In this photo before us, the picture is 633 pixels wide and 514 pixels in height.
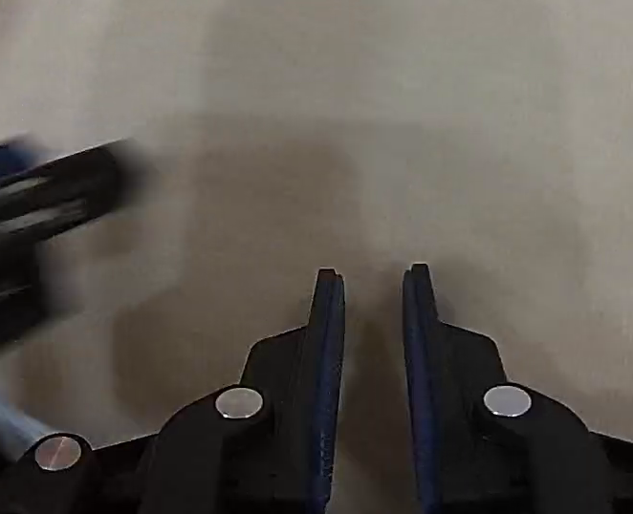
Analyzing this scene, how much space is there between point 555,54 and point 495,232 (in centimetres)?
5.4

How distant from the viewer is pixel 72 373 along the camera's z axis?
0.636ft

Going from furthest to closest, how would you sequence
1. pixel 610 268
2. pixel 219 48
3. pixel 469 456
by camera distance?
pixel 219 48 > pixel 610 268 > pixel 469 456

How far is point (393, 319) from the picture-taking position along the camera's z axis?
6.09 inches

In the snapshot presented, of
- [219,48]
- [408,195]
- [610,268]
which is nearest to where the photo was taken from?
[610,268]

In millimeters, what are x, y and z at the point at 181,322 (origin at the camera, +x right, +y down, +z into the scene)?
(-42, 21, 180)

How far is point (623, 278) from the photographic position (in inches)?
5.20

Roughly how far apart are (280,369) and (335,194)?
0.256ft

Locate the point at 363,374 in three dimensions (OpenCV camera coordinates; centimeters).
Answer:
(1.2, 3.2, 15.6)

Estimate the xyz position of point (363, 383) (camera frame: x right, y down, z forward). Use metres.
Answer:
(0.012, 0.034, 0.156)

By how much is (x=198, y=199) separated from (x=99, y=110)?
62mm

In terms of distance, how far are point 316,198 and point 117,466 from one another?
104 mm

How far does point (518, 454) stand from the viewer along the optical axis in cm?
7.7

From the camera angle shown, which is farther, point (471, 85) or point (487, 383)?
point (471, 85)

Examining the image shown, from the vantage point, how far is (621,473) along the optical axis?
0.07 meters

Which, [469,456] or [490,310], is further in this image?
[490,310]

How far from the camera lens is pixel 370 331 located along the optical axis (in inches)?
6.16

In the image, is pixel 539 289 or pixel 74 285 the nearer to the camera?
pixel 539 289

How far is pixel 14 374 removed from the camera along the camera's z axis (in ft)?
0.67

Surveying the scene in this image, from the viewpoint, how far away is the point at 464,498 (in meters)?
0.07

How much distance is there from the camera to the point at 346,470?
155 millimetres

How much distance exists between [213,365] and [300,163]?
6.5 centimetres
